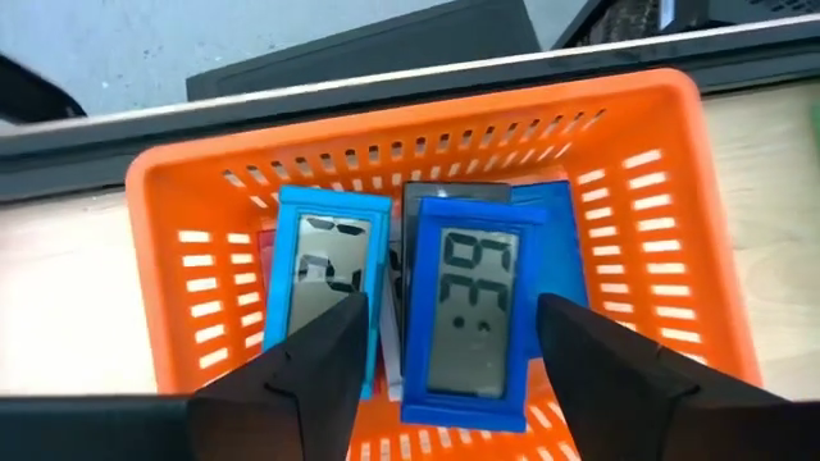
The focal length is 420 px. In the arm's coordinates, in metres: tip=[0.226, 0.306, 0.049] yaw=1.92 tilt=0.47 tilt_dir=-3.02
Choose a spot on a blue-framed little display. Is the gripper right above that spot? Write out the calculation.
Blue-framed little display: pixel (468, 319)
Going straight down, the gripper lands at: (445, 305)
Offset right in the picture ~ 0.006 m
Offset up in the picture ~ -0.003 m
Picture right, in the arm's axes = (cos(yaw), sin(yaw)) = (cos(1.92), sin(1.92)) = (-0.342, 0.940)
Picture up, in the arm's axes = (-sin(yaw), cos(yaw)) = (-0.940, -0.342)
Move = offset right * picture right + offset up * picture up = 0.006 * (-0.342, 0.940) + (-0.003) * (-0.940, -0.342) = (0.001, 0.007) m
Goal = tip + move = (0.226, 0.306) + (0.001, 0.007) = (0.227, 0.313) m
Distance to move = sqrt(0.001**2 + 0.007**2) = 0.007 m
Lined up (within 0.02 m)? 0.007 < 0.02, so yes
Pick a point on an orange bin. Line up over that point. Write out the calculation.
Orange bin: pixel (205, 268)
Going straight down, the gripper lands at: (445, 305)
Offset right in the picture ~ -0.071 m
Offset up in the picture ~ 0.011 m
Picture right, in the arm's axes = (cos(yaw), sin(yaw)) = (cos(1.92), sin(1.92)) = (-0.342, 0.940)
Picture up, in the arm's axes = (-sin(yaw), cos(yaw)) = (-0.940, -0.342)
Move = offset right * picture right + offset up * picture up = -0.071 * (-0.342, 0.940) + 0.011 * (-0.940, -0.342) = (0.014, -0.071) m
Goal = tip + move = (0.226, 0.306) + (0.014, -0.071) = (0.240, 0.235) m
Distance to move = sqrt(0.014**2 + (-0.071)**2) = 0.072 m
Already lined up (within 0.02 m)? 0.072 >= 0.02, so no
